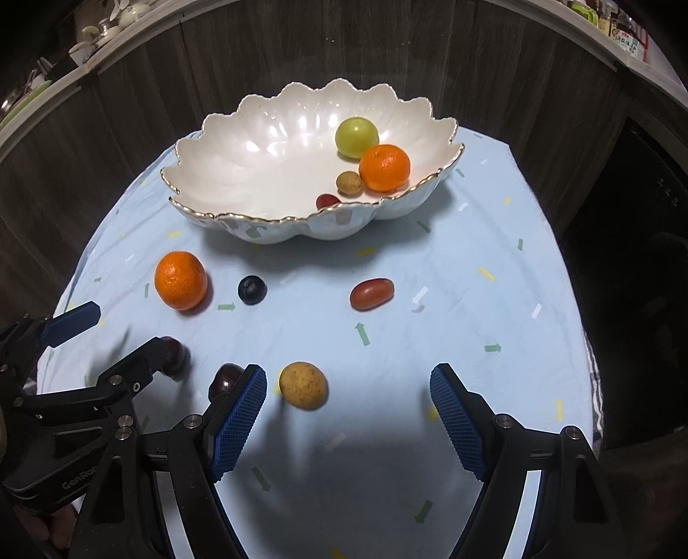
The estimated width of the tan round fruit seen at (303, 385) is 3 centimeters.
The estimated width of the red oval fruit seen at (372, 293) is 2 centimeters.
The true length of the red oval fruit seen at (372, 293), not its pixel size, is 3 centimeters.
